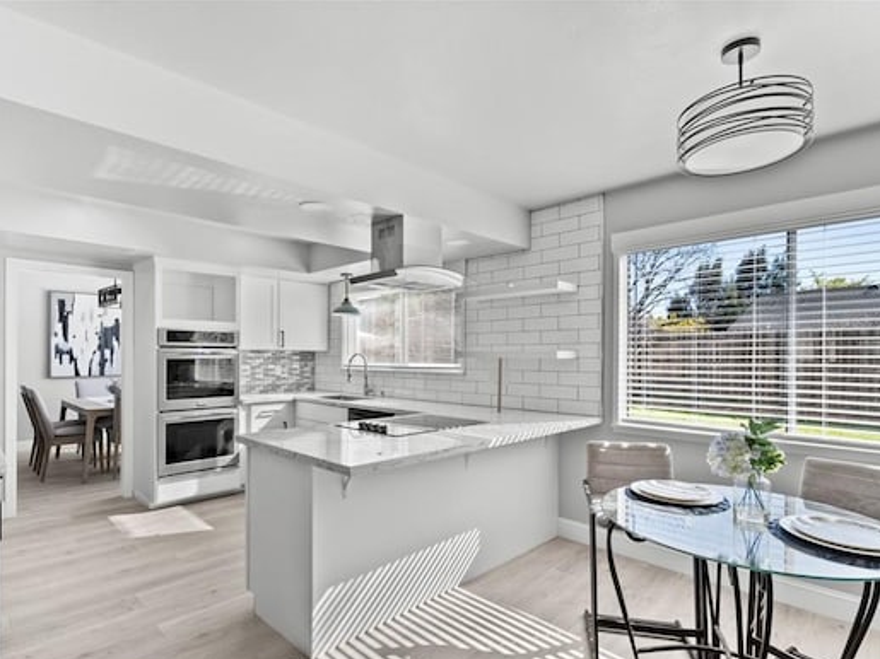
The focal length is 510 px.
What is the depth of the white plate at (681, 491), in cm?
208.8
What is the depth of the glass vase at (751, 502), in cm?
188.8
